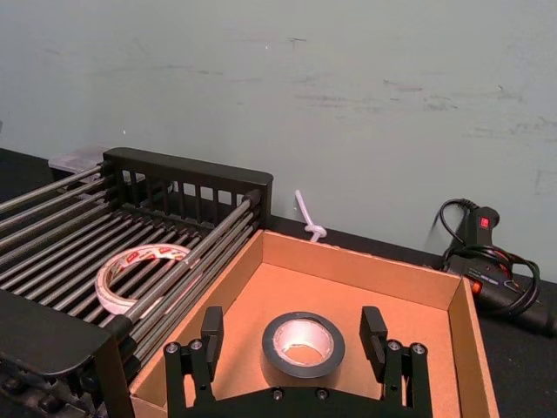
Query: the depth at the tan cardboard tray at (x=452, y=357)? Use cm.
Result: about 27.0cm
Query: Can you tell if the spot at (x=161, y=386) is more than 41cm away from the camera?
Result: no
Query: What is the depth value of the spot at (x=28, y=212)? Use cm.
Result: about 32.1cm
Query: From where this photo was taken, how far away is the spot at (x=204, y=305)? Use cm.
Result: about 26.0cm
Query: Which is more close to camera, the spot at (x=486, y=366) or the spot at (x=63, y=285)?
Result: the spot at (x=486, y=366)
